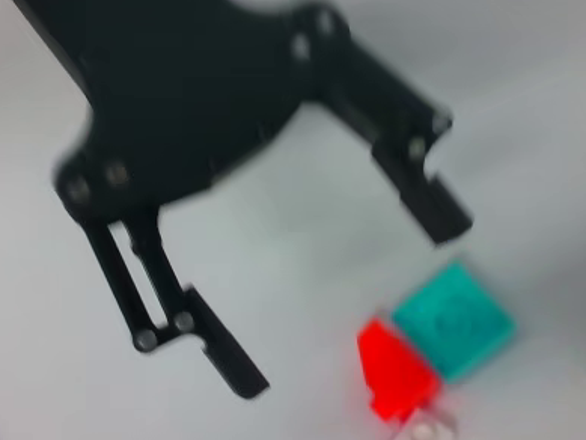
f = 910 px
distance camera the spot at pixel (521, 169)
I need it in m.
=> Around 0.353 m
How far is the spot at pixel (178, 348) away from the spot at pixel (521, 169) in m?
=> Around 0.151 m
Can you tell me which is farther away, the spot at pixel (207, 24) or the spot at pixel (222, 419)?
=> The spot at pixel (222, 419)
